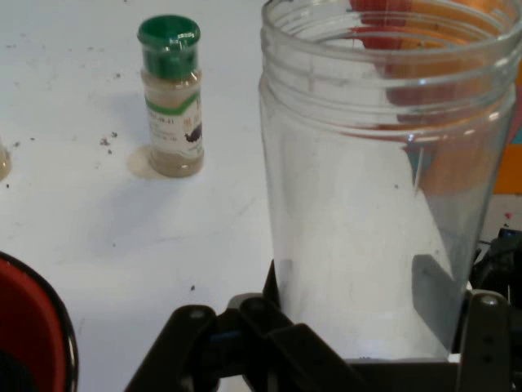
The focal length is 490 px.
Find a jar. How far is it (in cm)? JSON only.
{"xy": [169, 37], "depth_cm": 28.3}
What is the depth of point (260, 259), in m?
0.300
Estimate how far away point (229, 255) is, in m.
0.301
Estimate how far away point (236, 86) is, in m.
0.436
